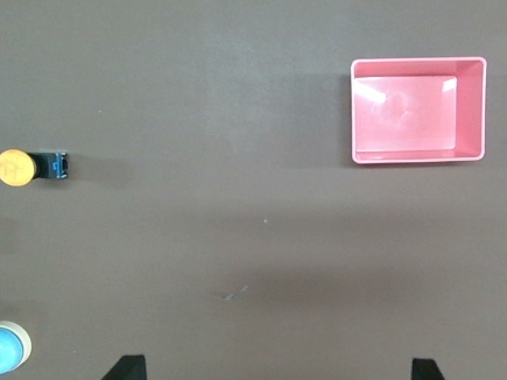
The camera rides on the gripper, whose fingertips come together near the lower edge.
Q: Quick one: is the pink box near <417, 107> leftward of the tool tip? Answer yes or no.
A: no
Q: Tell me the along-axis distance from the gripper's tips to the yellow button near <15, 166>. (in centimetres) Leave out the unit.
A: 31.8
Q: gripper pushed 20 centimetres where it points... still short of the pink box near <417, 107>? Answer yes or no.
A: yes
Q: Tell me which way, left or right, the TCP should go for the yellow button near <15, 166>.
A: left
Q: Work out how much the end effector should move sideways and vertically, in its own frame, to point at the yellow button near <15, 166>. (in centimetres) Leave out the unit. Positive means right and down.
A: [-29.8, -6.5]
